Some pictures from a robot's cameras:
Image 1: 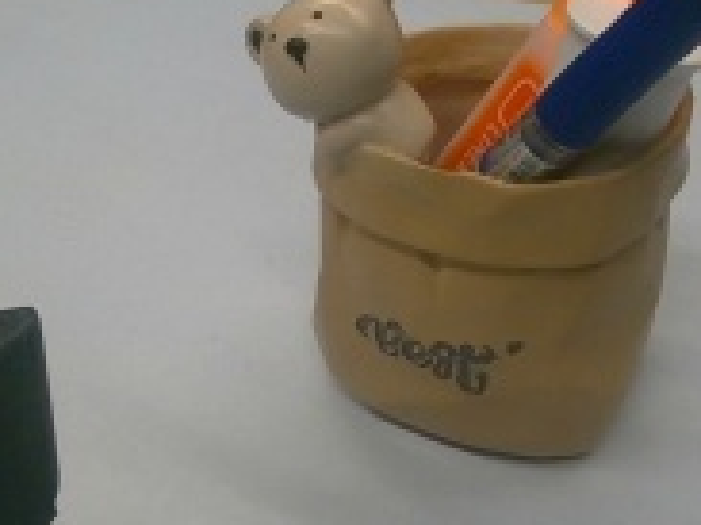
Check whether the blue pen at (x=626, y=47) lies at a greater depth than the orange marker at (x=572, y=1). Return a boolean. False
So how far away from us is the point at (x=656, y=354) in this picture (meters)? 0.215
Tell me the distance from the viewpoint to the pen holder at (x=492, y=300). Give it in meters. 0.161
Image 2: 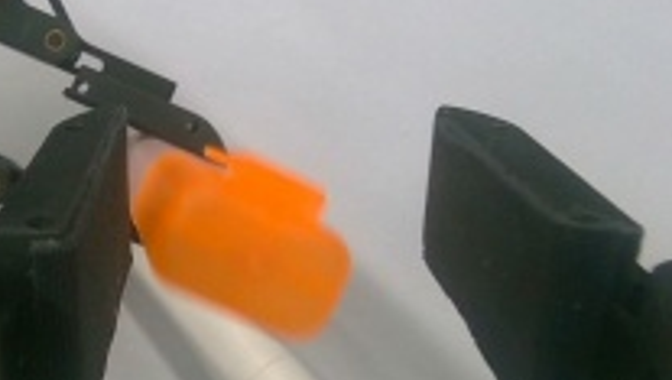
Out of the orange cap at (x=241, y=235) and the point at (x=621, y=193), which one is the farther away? point at (x=621, y=193)
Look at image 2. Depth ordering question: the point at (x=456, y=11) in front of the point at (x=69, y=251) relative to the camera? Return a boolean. False
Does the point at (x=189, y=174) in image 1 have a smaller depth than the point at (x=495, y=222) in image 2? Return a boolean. False
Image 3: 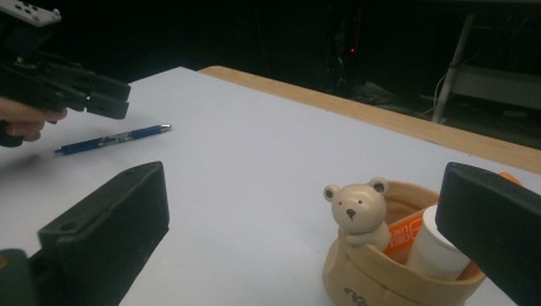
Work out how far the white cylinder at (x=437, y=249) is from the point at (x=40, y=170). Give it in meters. 0.417
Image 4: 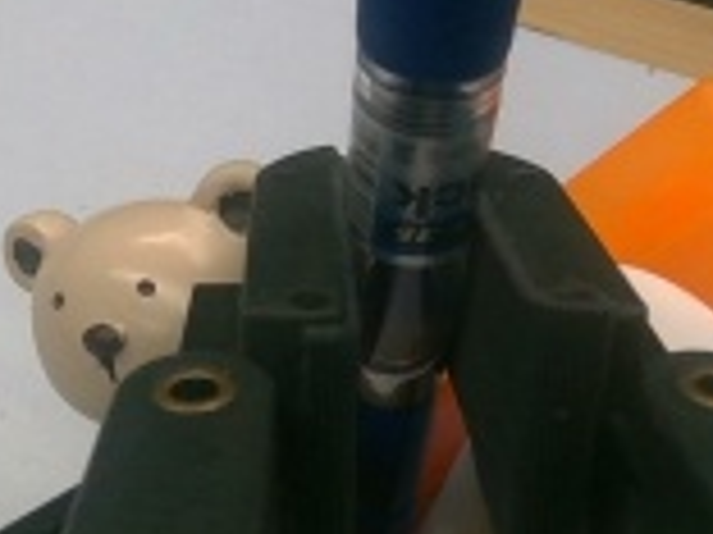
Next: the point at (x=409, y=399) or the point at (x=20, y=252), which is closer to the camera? point at (x=409, y=399)
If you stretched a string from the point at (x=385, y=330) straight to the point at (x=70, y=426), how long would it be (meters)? 0.139
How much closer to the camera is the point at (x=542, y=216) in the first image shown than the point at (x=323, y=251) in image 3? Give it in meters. 0.083
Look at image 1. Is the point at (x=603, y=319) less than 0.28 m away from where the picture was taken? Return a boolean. True
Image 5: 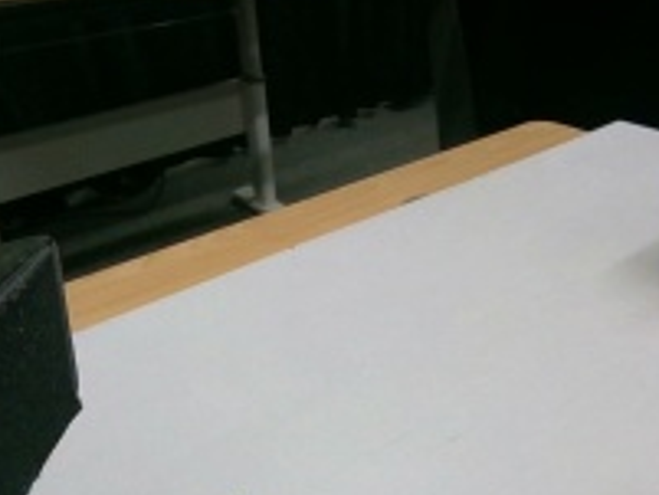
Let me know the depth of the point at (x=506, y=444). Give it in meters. 0.327
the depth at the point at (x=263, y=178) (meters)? 2.046
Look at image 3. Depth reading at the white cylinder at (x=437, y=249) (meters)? 0.125
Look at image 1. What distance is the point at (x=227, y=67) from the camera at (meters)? 0.384
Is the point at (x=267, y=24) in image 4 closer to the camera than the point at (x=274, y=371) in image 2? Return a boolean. False
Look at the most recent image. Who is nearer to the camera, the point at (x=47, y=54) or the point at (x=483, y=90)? point at (x=483, y=90)
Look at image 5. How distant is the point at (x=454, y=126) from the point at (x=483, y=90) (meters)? 0.148
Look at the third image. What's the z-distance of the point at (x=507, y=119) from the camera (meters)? 1.676
